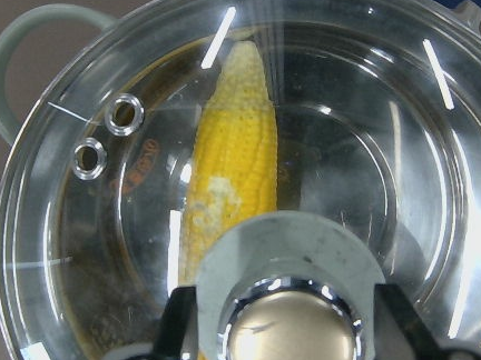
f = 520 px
Prompt: sideways offset the corn vs gripper
Response: 0.7 in to the left

Prompt: In gripper-forward terms, how far away is the corn from the tips?
Response: 3.6 in

